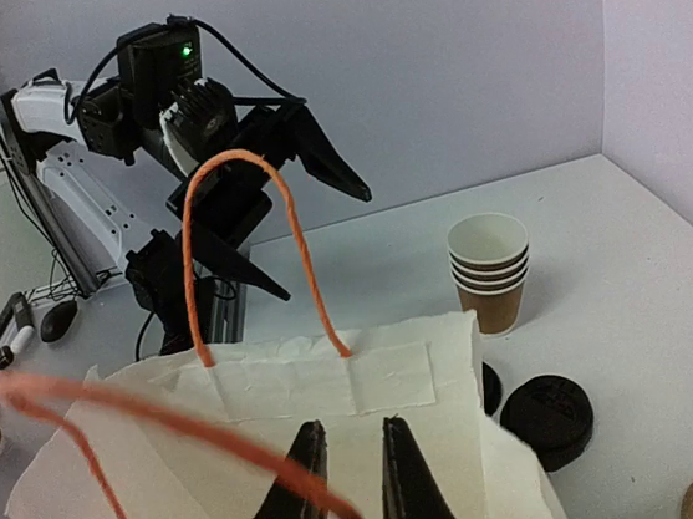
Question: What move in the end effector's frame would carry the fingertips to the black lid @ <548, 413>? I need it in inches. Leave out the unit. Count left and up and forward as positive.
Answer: [-7.0, -8.8, 6.5]

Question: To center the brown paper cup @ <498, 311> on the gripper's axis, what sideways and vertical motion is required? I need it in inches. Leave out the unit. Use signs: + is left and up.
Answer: [-6.2, -7.8]

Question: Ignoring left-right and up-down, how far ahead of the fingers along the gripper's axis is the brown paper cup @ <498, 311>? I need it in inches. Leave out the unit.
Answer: 11.5

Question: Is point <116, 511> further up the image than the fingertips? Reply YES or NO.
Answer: NO

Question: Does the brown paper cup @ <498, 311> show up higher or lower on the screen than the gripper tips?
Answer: higher

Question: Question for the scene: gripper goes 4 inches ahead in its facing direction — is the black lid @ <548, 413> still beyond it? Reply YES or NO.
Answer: YES

